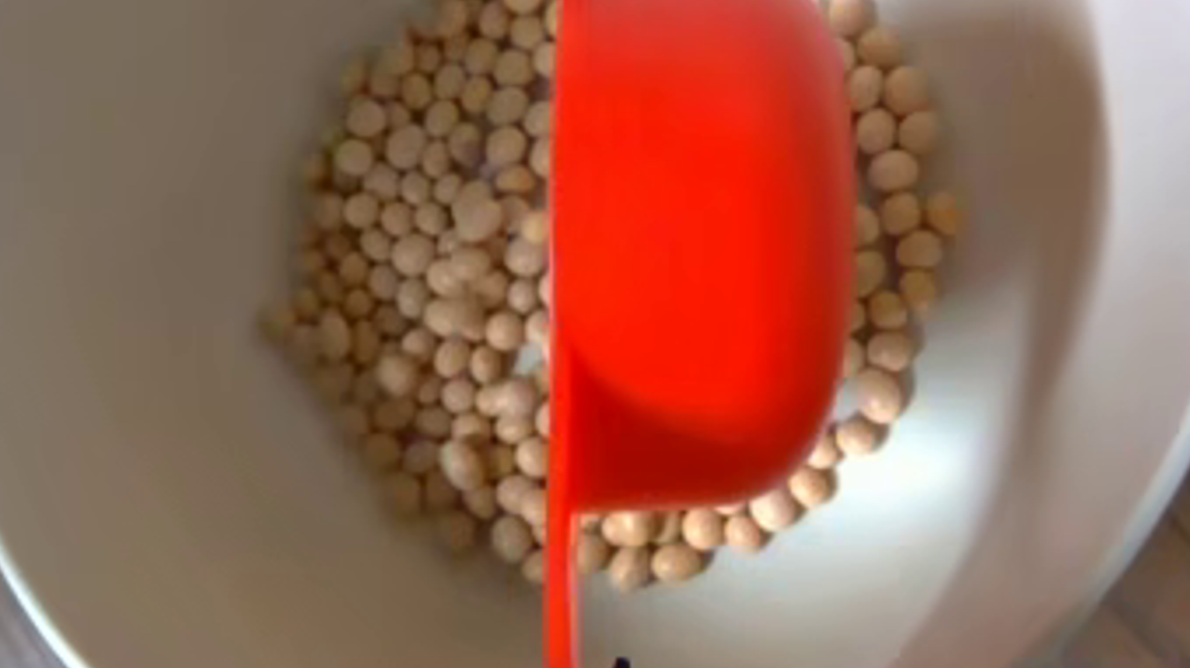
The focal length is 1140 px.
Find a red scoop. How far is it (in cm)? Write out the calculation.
Position in the image: (698, 169)
Opposite edges: (552, 373), (836, 376)
Span in pixels = √((836 - 552)² + (376 - 373)²) = 284 px
Real span ≈ 2.6 cm
Distance from the camera = focal length · real span / span in pixels = 1140 · 2.6 / 284 = 10.4 cm
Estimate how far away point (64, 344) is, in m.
0.169
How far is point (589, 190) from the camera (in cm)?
10.1
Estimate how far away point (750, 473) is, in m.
0.105
